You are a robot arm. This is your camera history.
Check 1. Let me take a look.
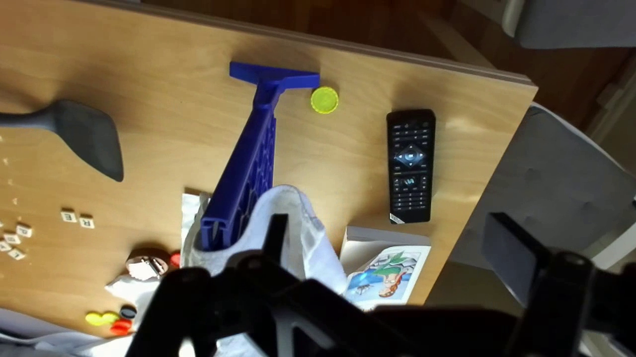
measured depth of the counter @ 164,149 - 19 inches
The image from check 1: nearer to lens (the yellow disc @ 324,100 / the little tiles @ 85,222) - the yellow disc
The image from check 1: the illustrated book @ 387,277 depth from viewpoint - 22 inches
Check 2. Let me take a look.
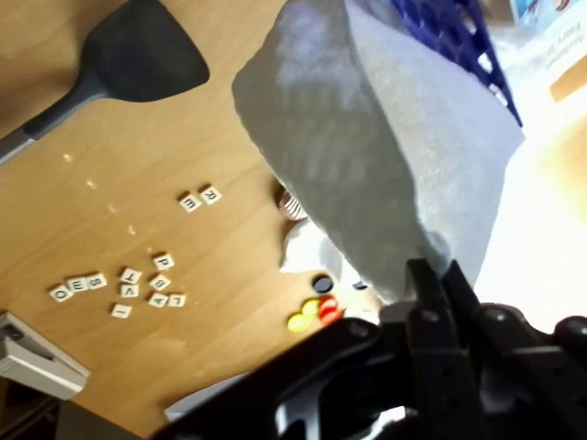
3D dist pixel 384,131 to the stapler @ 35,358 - 25 inches
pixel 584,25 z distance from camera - 25 inches
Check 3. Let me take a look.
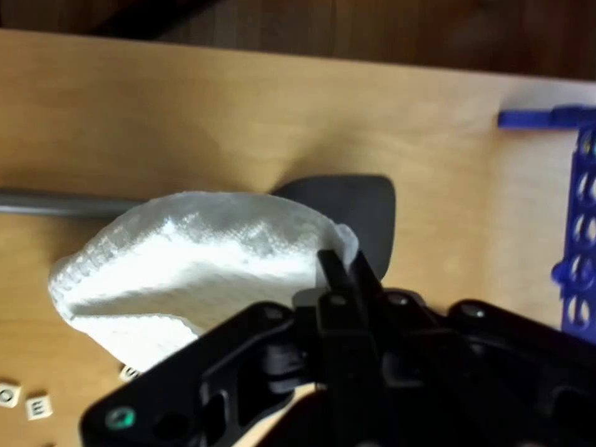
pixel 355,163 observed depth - 17 inches
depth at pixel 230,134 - 16 inches
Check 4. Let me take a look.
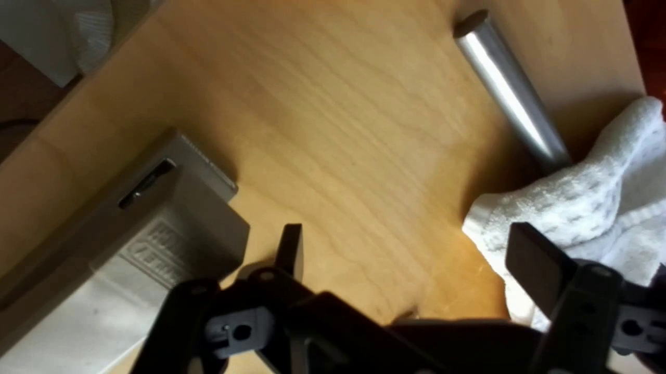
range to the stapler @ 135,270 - 4 inches
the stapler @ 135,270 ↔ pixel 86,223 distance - 2 inches
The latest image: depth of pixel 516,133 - 10 inches
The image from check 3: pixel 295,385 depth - 5 inches
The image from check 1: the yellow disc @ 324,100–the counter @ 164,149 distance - 9 inches
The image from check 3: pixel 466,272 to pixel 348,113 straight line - 7 inches
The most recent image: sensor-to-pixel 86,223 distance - 5 inches
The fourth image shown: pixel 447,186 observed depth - 10 inches
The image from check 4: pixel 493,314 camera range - 12 inches
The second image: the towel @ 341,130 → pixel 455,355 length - 4 inches
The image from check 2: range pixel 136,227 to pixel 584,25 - 24 inches
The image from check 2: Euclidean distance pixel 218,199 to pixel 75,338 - 11 inches
